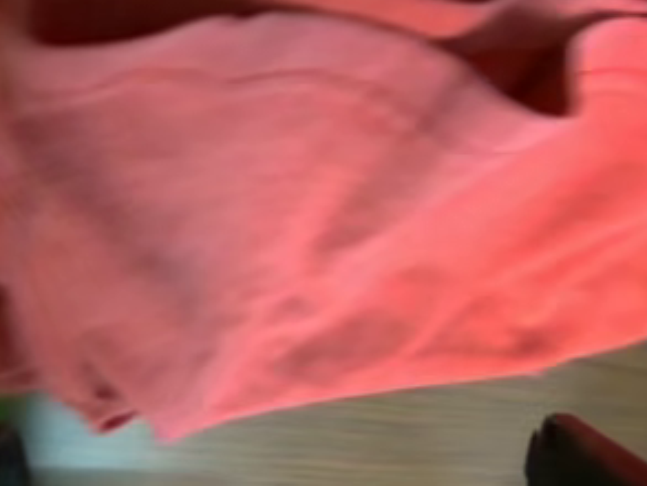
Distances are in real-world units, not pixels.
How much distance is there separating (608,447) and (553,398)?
23.3 centimetres

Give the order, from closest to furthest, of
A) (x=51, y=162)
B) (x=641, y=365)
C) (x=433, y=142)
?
(x=51, y=162)
(x=433, y=142)
(x=641, y=365)

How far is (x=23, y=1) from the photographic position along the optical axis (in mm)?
120

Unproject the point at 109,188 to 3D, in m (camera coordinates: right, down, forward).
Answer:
(-0.042, -0.011, 0.138)

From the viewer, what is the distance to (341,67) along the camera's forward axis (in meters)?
0.141

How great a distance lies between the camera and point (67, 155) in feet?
0.438

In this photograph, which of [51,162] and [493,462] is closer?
[51,162]

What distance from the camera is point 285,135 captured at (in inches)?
5.66

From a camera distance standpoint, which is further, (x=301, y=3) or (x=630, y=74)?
(x=630, y=74)

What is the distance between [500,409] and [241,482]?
109mm

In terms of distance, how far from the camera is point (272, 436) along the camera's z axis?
270mm

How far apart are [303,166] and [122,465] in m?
0.158

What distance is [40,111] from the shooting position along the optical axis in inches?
5.06

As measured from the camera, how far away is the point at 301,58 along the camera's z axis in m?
0.138

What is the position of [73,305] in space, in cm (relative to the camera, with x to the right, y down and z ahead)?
(-5.4, 1.4, 15.3)

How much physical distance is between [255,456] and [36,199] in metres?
0.167

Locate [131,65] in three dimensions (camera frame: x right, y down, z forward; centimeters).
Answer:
(-3.5, -3.2, 12.6)

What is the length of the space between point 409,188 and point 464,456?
196mm

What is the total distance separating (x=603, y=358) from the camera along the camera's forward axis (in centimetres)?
30.0

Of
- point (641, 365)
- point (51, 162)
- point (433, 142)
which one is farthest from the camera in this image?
point (641, 365)

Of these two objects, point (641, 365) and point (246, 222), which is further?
point (641, 365)

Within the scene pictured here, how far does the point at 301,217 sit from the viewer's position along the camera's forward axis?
0.152 metres

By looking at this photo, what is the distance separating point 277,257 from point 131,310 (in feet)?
0.111
